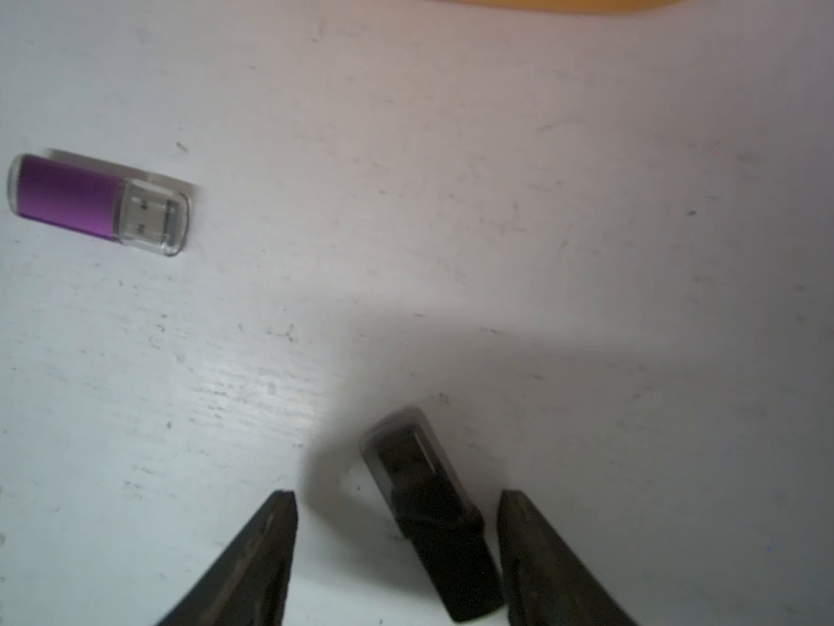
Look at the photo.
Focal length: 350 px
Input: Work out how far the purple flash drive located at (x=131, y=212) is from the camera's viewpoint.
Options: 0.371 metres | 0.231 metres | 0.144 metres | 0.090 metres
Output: 0.090 metres
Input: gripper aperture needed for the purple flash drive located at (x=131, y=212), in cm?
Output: 1.5 centimetres
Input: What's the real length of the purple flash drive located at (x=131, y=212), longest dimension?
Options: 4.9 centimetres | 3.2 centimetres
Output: 4.9 centimetres
